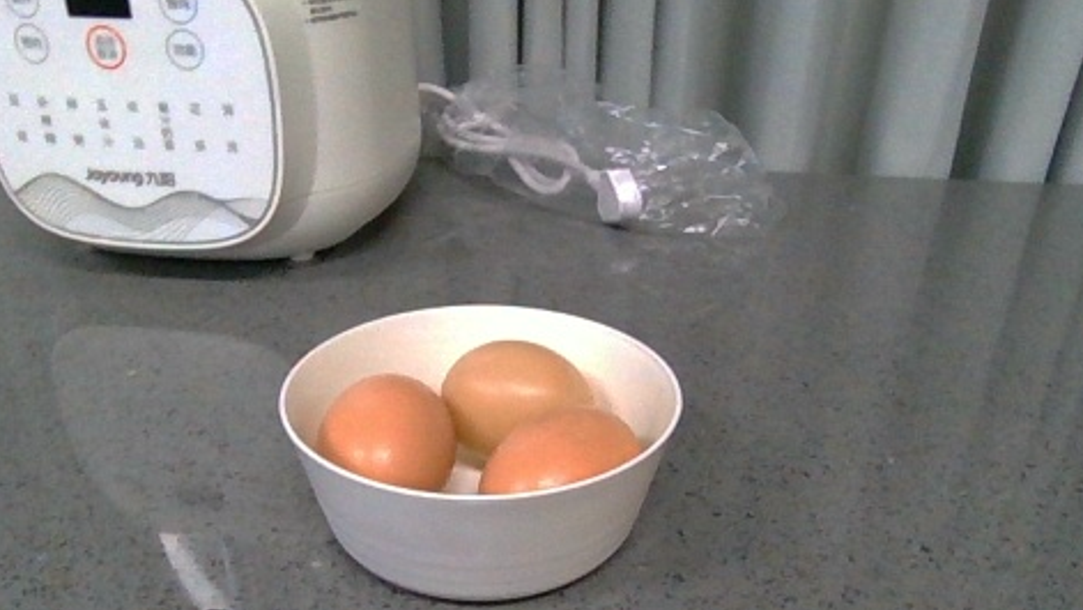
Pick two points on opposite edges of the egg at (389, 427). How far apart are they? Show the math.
Real size ~ 4.0 cm
Edges: (328, 407), (453, 448)
Size in pixels = sqrt((453 - 328)**2 + (448 - 407)**2) = 132 px
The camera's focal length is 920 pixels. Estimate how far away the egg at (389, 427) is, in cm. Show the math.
Depth = focal length * real size / size in pixels = 920 * 4.0 / 132 = 27.9 cm
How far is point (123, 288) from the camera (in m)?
0.463
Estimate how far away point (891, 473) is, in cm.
32.7
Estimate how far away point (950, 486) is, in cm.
32.0
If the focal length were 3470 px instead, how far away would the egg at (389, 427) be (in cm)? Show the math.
Depth = focal length * real size / size in pixels = 3470 * 4.0 / 132 = 105.2 cm
